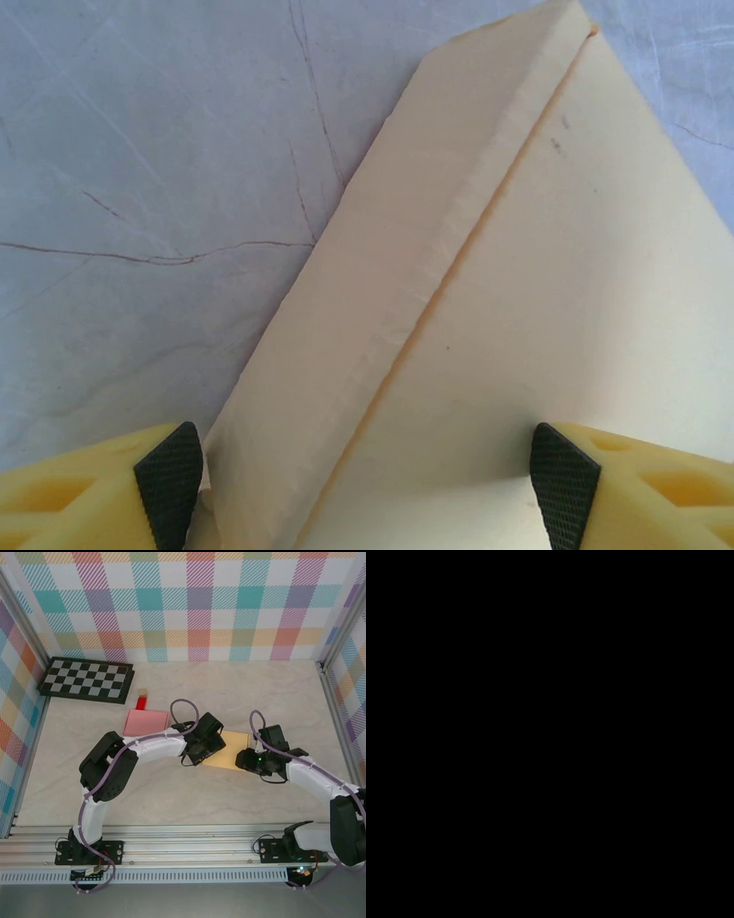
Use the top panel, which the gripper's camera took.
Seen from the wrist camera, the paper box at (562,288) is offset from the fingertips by 3.7 centimeters right.
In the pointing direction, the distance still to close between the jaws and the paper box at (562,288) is 0.6 centimeters.
